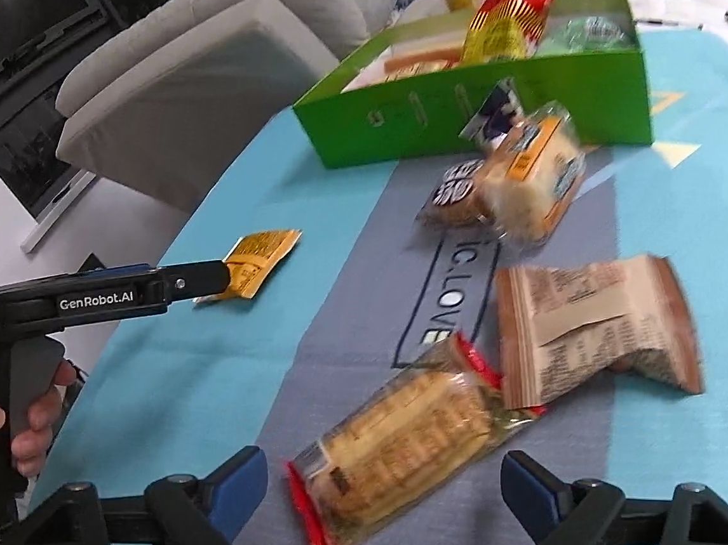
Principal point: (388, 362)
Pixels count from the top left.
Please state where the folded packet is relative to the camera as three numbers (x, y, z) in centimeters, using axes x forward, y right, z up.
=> (17.6, 8.1, 0.9)
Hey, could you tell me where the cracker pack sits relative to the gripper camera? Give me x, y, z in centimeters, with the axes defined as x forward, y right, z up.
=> (17.9, 0.8, -3.6)
